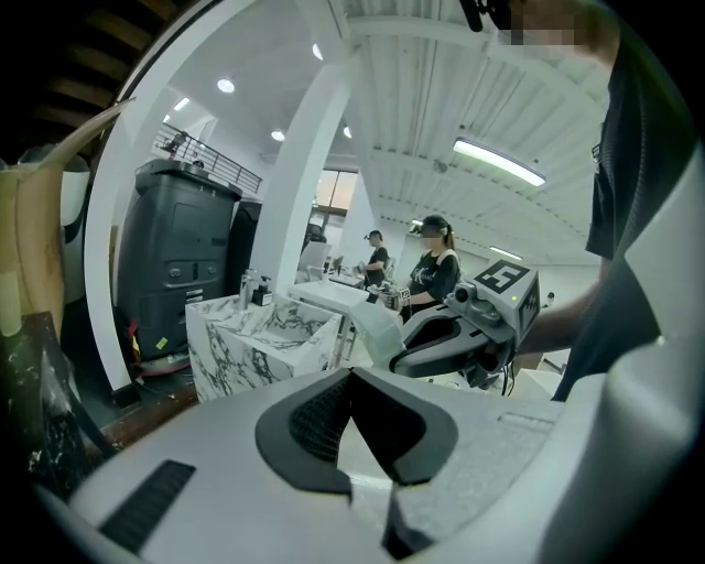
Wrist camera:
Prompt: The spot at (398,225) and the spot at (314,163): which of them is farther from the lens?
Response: I think the spot at (398,225).

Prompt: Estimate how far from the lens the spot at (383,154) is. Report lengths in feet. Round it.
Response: Looks like 8 ft.

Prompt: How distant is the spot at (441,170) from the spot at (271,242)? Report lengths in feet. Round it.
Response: Looks like 7 ft.

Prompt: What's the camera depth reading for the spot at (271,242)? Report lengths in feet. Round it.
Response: I'd estimate 3 ft.

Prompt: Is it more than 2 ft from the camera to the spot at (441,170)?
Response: yes

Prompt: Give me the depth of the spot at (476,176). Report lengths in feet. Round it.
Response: Somewhere near 7 ft.

